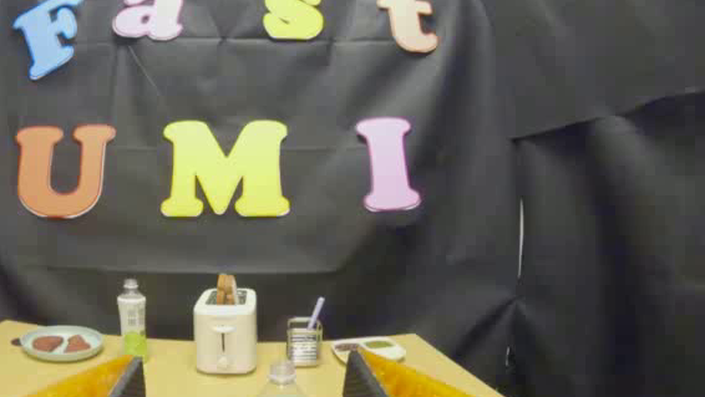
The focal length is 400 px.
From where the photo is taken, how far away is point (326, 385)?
0.703 m

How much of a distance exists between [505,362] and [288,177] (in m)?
0.974

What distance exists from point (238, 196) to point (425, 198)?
0.521 m

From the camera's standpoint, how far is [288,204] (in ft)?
3.425

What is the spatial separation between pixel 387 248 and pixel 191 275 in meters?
0.532

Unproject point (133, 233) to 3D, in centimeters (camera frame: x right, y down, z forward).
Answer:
(-55.7, 10.7, 92.2)

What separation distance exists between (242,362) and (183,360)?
163 millimetres

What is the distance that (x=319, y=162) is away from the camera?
1.077 meters

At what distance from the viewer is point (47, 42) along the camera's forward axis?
878 millimetres

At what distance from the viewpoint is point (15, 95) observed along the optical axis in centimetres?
84.2

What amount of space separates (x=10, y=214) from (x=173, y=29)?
0.793m

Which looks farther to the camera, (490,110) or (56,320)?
(490,110)

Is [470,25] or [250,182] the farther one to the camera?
[470,25]

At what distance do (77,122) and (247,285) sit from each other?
0.704 m

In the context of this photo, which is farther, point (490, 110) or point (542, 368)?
point (490, 110)

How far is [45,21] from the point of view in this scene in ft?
2.870

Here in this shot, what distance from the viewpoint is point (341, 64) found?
1.124 meters

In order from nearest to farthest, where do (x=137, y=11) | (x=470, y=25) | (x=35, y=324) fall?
(x=35, y=324)
(x=137, y=11)
(x=470, y=25)

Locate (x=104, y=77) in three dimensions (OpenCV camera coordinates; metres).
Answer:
(-0.683, -0.404, 0.930)

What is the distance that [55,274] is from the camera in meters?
0.841

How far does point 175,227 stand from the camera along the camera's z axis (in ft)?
3.136

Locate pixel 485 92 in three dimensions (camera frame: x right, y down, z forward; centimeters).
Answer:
(44.5, -37.7, 120.4)

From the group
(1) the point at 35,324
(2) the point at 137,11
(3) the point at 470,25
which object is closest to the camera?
(1) the point at 35,324
